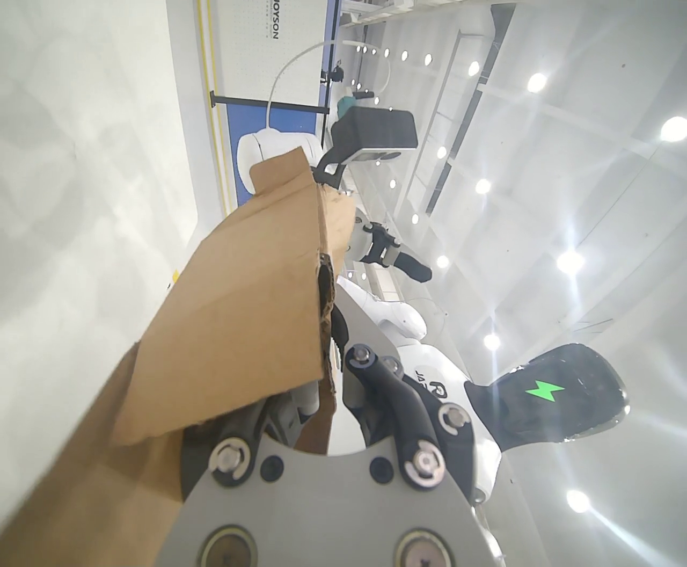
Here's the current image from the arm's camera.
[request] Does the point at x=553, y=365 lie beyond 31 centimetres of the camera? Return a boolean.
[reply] true
